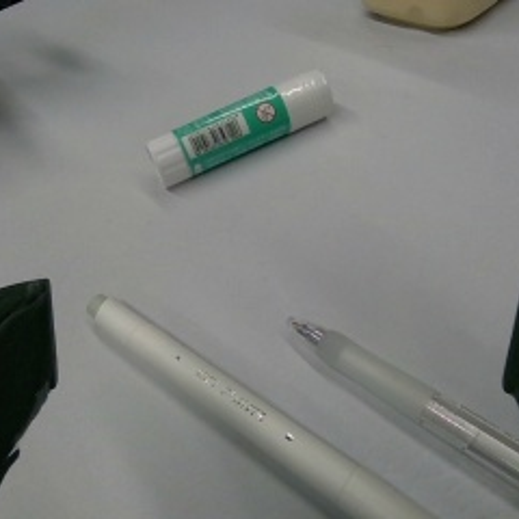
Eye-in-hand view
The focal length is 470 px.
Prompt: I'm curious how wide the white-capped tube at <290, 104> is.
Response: roughly 2.3 cm

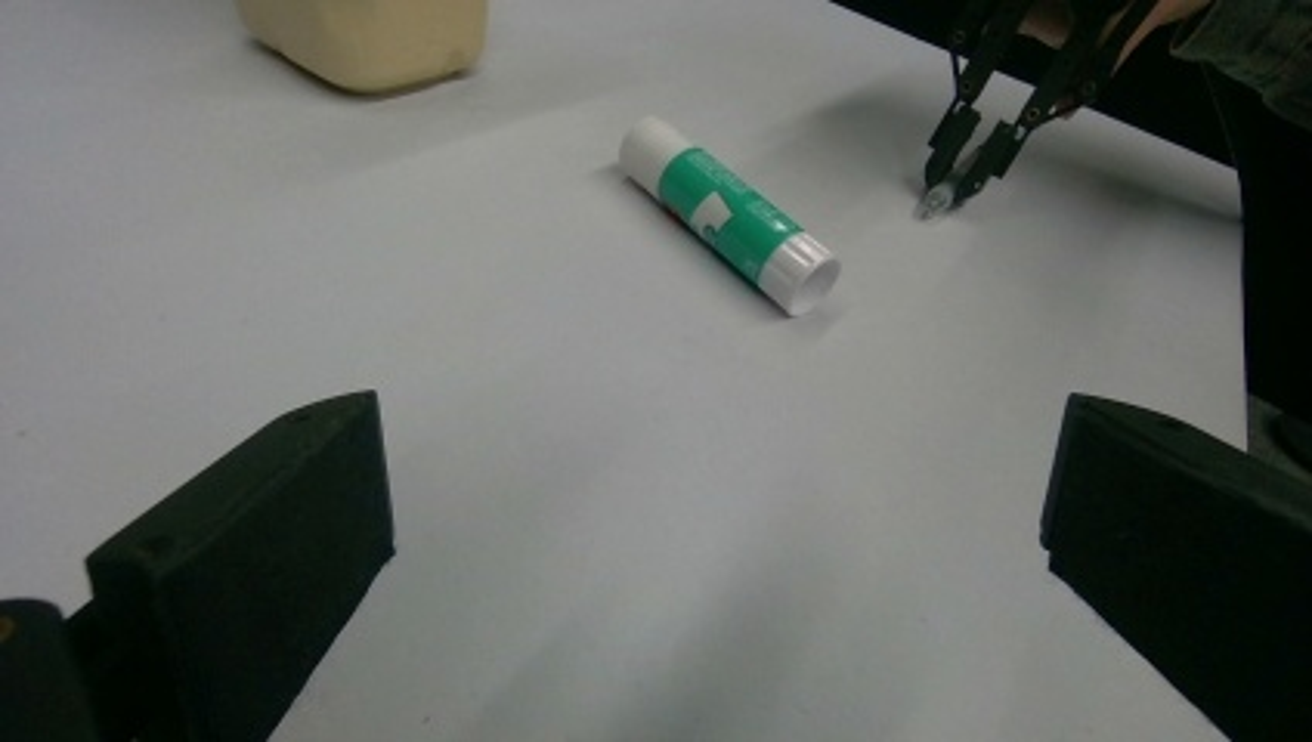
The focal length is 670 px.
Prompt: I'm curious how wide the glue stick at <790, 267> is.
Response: roughly 2.2 cm

